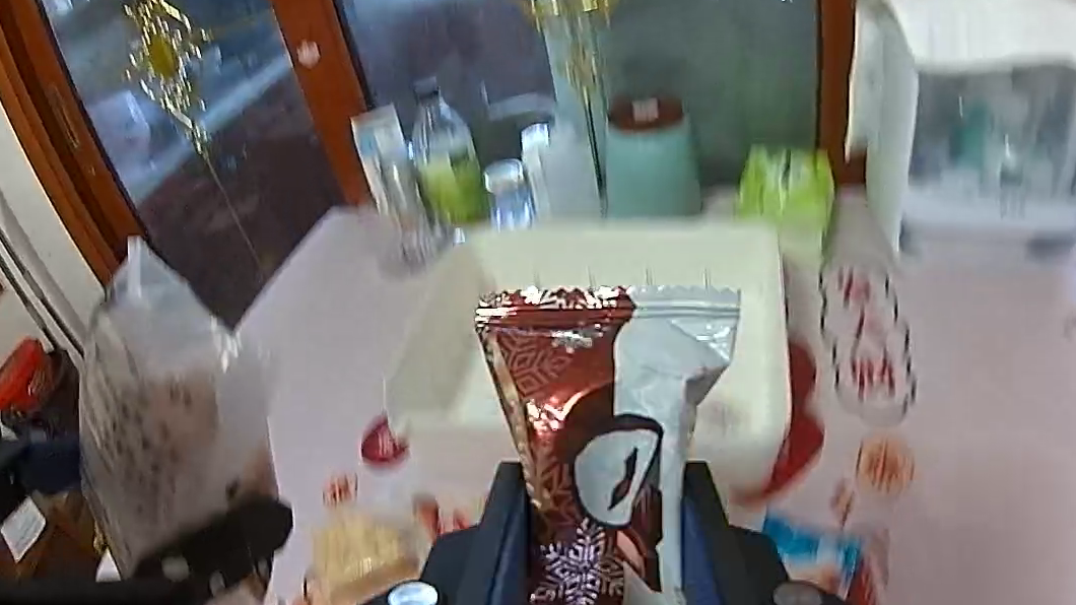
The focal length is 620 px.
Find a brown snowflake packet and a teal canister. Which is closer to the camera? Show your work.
Brown snowflake packet: pixel (601, 378), depth ~ 10.4 cm
Teal canister: pixel (652, 176), depth ~ 67.1 cm
Compare the depths: 10.4 < 67.1
Answer: brown snowflake packet
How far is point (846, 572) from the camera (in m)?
0.380
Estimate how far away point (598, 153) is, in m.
0.776
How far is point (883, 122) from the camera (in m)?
0.569
